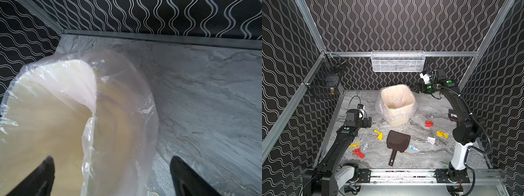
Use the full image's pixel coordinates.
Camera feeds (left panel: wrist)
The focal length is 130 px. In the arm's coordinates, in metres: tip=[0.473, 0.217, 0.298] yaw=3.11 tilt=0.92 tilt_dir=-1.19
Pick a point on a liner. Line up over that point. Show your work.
Liner: at (115, 100)
Spot straight below the gripper: (144, 154)
Error right in the picture: about -0.012 m
Error up in the picture: about 0.058 m
Picture right, in the arm's axes = (cos(yaw), sin(yaw)) = (cos(3.11), sin(3.11)) = (-1.000, 0.032)
Picture up, in the arm's axes = (-sin(yaw), cos(yaw)) = (-0.032, -1.000)
Move = error right * picture right + error up * picture up = -0.012 * (-1.000, 0.032) + 0.058 * (-0.032, -1.000) = (0.010, -0.058) m
New position = tip + move = (0.473, 0.217) + (0.010, -0.058) = (0.483, 0.159) m
Length of the move = sqrt(0.010^2 + (-0.058)^2) = 0.059 m
Lined up before the move (within 0.02 m)? 0.059 >= 0.02, so no
